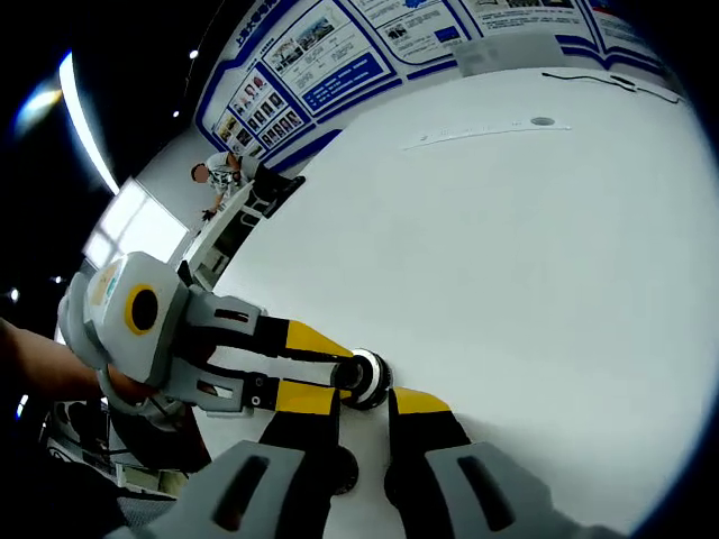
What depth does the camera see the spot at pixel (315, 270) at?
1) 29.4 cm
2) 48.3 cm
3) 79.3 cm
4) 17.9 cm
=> 1)
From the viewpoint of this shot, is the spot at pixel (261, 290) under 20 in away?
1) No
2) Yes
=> 2)
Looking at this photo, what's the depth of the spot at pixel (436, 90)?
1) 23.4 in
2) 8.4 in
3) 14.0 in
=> 1)
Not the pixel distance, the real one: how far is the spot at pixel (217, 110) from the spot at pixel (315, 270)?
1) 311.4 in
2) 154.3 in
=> 2)
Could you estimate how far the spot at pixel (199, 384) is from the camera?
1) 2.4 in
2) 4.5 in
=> 2)
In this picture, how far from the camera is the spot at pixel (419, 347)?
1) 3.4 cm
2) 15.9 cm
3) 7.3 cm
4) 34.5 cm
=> 2)
